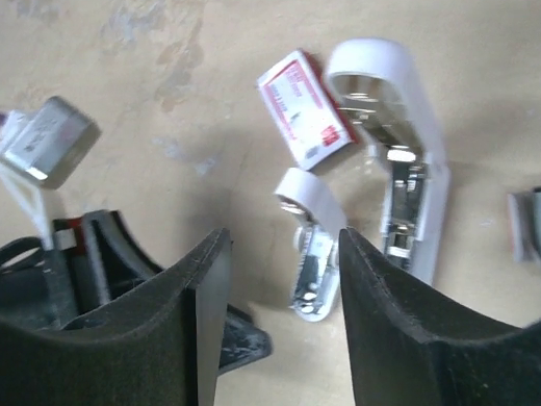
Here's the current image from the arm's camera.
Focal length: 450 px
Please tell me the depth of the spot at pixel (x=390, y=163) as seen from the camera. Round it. 21 centimetres
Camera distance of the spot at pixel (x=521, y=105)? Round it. 22 centimetres
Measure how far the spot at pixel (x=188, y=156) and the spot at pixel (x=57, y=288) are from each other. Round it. 15 centimetres
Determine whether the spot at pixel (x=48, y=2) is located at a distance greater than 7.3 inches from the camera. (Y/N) Y
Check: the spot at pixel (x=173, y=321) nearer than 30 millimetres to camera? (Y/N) N
